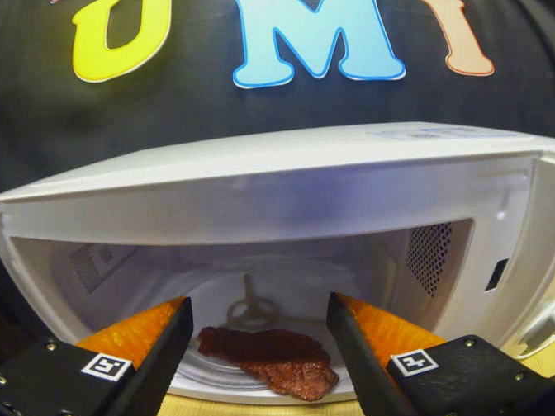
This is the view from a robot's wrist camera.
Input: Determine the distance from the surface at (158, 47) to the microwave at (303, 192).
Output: The direct distance between the surface at (158, 47) and the microwave at (303, 192) works out to 54.9 centimetres.
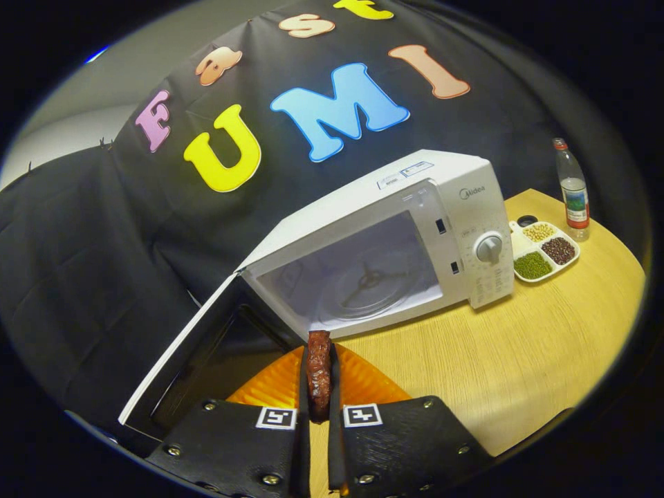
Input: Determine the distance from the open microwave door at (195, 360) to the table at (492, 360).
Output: The direct distance between the open microwave door at (195, 360) and the table at (492, 360) works out to 35.2 centimetres.
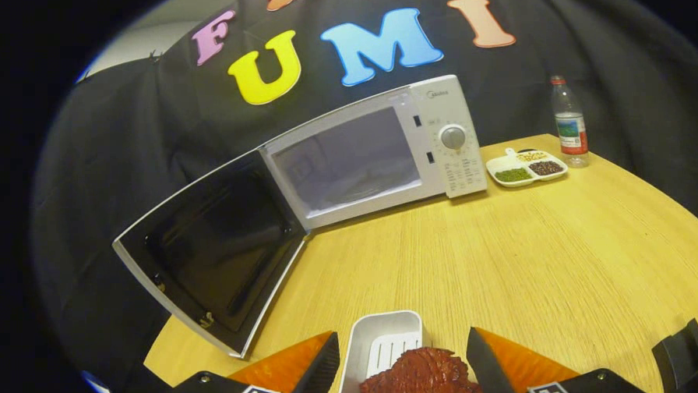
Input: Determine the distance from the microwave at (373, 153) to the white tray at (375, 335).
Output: The direct distance between the microwave at (373, 153) and the white tray at (375, 335) works out to 36.5 centimetres.
